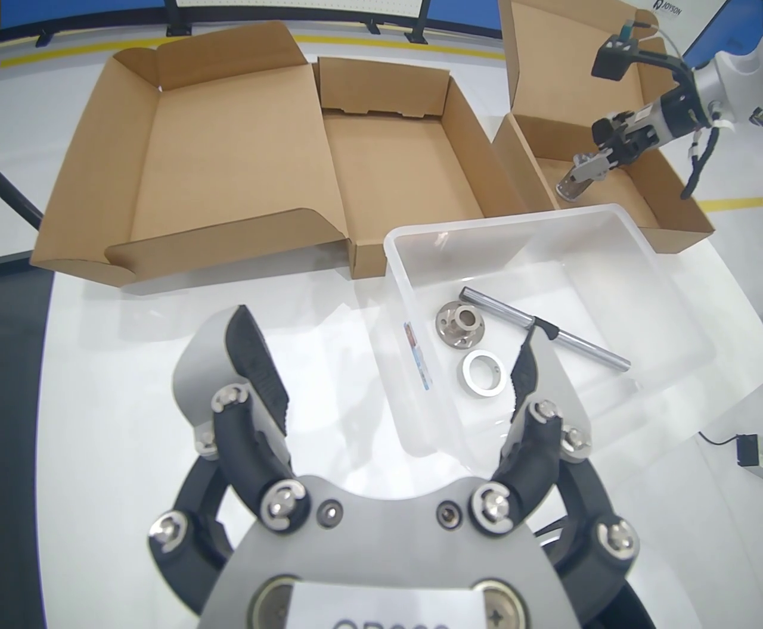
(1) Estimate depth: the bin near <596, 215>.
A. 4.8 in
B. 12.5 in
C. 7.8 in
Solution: B
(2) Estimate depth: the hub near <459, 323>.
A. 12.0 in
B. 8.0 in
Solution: A
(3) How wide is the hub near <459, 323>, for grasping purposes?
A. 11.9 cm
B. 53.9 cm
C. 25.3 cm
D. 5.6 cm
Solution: D
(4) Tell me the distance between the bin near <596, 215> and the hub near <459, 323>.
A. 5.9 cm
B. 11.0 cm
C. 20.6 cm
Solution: C
